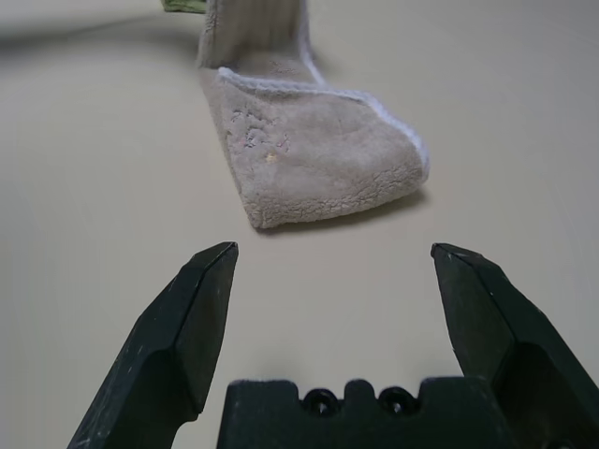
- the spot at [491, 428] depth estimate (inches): 2.1
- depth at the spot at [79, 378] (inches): 6.5
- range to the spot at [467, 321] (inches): 3.8
